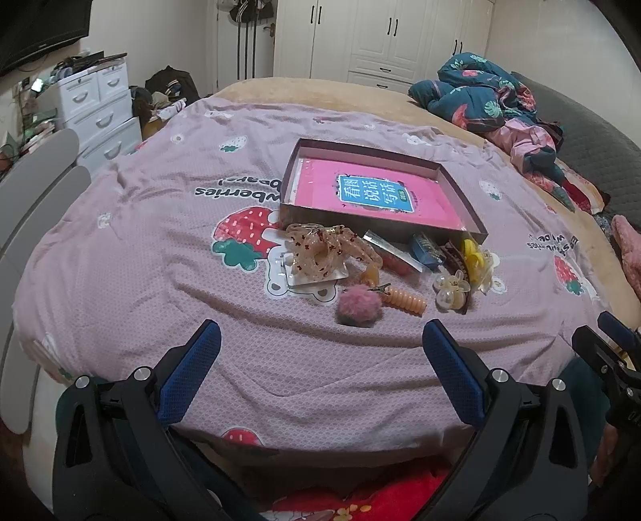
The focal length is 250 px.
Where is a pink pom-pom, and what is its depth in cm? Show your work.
Pixel: (359, 306)
Edges: (337, 305), (381, 305)
Apparent size = 381 - 337 = 44 px
True size ≈ 4.0 cm
Depth = focal length * true size / apparent size = 250 * 4.0 / 44 = 22.7 cm
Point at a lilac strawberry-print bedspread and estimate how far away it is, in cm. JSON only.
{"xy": [150, 254], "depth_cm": 25.1}
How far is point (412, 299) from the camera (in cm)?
24.1
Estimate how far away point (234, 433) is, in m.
0.15
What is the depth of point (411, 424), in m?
0.17
